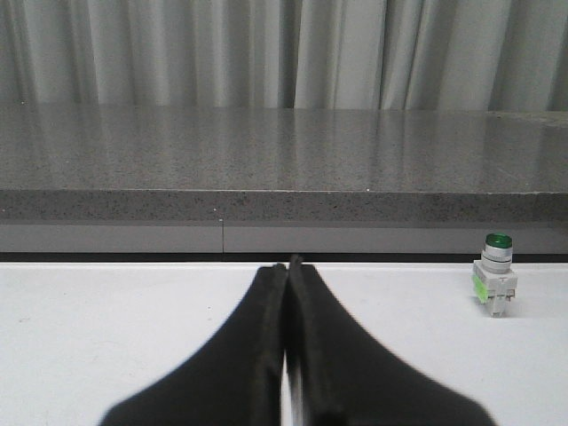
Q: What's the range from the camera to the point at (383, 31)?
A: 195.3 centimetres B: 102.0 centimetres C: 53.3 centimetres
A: B
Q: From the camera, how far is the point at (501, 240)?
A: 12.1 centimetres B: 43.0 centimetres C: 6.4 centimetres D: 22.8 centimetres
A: B
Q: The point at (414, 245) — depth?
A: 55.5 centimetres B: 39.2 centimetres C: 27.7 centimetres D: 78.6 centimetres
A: A
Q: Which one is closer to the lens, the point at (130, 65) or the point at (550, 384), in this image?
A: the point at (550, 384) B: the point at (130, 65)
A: A
